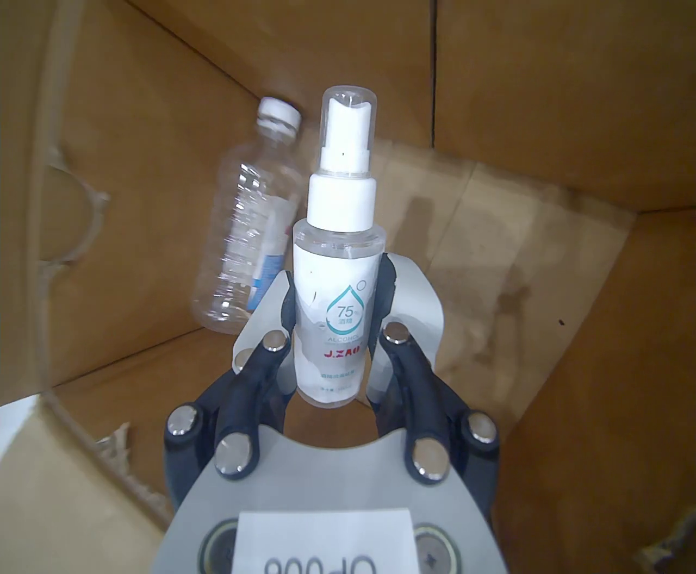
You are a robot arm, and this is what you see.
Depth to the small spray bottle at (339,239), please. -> approx. 9.7 cm
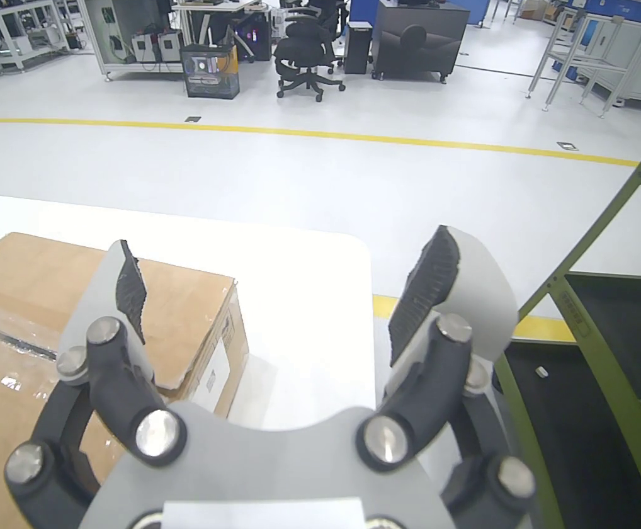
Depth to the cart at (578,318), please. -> approx. 72.2 cm
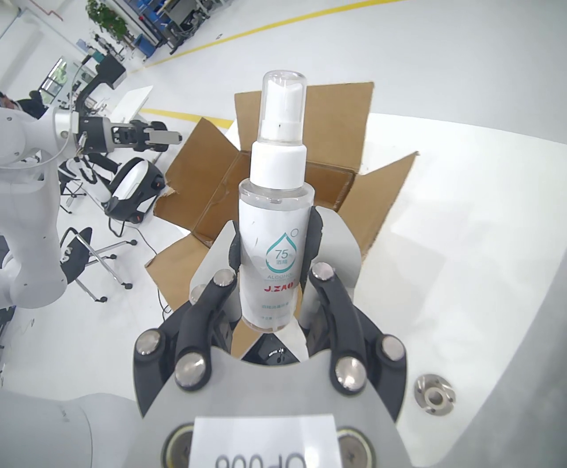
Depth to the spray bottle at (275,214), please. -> approx. 9.8 cm
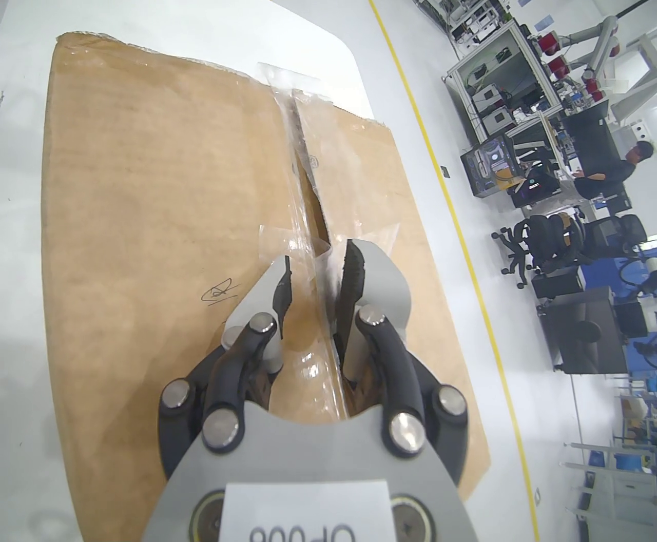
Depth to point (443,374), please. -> approx. 19.0 cm
